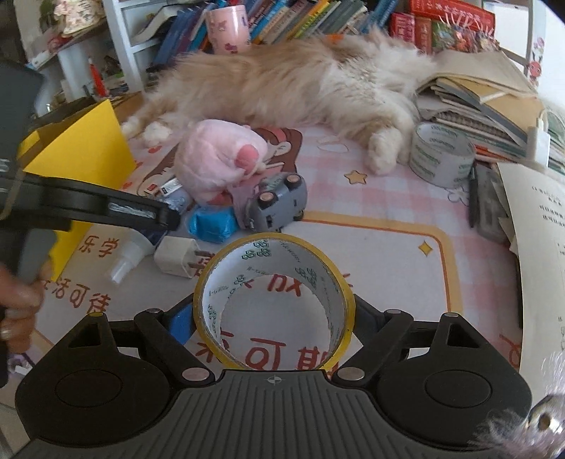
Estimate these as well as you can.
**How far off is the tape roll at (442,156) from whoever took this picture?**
I'd estimate 23.0 cm.

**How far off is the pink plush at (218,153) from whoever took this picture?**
I'd estimate 21.6 cm.

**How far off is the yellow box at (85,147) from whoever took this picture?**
I'd estimate 24.5 cm.

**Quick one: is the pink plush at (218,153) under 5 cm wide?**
no

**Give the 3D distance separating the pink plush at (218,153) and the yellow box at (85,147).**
It comes to 18.5 cm.

